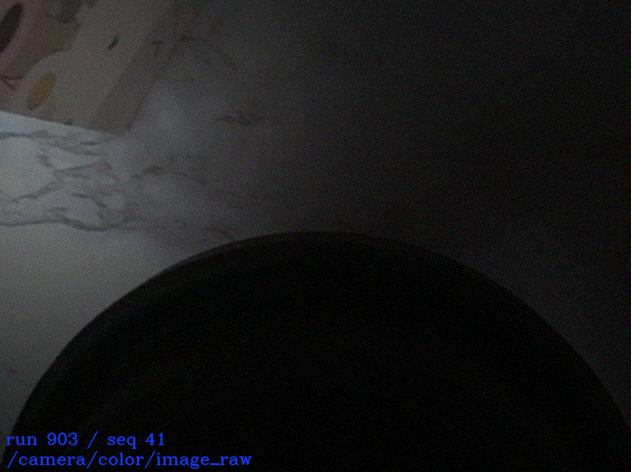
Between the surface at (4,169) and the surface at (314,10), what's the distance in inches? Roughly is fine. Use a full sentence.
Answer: The surface at (314,10) lies at a distance from the surface at (4,169) of about 4 inches.
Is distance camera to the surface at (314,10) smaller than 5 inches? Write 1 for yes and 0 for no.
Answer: 0
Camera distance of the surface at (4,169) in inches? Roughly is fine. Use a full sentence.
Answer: The surface at (4,169) lies at roughly 8 inches from the camera.
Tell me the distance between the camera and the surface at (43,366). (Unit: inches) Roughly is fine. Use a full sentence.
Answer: Relative to the camera, the surface at (43,366) sits at a depth of 8 inches.
